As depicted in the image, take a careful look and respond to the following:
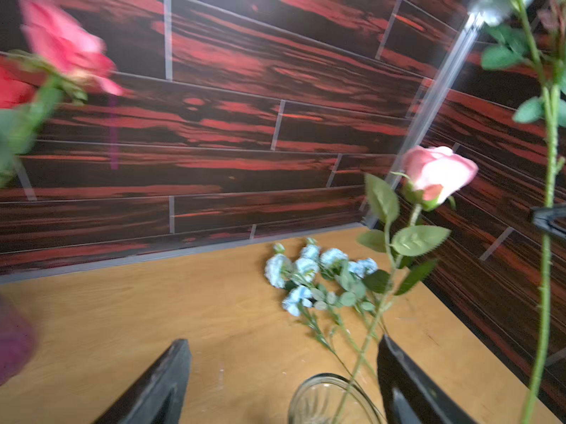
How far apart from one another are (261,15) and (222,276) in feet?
1.673

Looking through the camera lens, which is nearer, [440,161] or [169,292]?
[440,161]

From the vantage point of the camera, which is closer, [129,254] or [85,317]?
[85,317]

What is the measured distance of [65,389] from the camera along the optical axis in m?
0.351

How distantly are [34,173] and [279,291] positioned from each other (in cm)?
51.3

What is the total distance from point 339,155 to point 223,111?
0.370 m

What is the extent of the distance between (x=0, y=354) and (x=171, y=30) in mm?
504

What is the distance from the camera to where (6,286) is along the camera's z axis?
0.437 metres

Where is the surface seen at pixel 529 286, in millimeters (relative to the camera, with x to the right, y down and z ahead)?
(603, 172, 593)

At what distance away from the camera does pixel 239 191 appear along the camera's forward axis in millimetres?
600

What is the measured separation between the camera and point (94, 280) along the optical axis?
49.0 cm

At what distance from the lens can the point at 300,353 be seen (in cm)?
48.9

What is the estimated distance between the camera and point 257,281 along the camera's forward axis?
1.964 feet

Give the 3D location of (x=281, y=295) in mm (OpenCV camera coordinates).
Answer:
(-5, 194, 587)

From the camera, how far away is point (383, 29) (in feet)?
1.774

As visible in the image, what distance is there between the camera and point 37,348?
0.380 metres

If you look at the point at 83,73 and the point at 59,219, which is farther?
the point at 59,219
